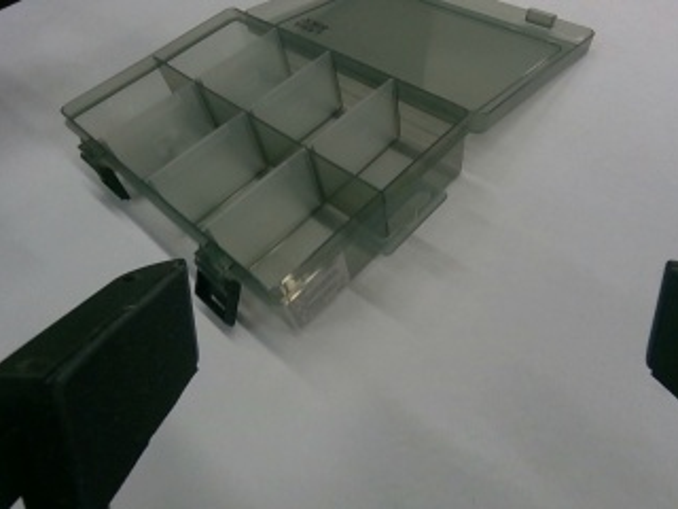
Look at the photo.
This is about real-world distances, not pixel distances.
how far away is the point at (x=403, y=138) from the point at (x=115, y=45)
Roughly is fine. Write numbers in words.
two hundred seventy-four millimetres
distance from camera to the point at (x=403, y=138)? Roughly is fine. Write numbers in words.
two hundred seventy millimetres
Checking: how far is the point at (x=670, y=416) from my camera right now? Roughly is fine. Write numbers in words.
one hundred sixty-five millimetres
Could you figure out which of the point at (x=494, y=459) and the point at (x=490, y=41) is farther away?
the point at (x=490, y=41)
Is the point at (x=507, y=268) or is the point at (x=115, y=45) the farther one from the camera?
the point at (x=115, y=45)
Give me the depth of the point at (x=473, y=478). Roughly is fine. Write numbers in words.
one hundred sixty-seven millimetres
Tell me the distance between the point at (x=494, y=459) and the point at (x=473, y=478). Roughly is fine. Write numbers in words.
eleven millimetres
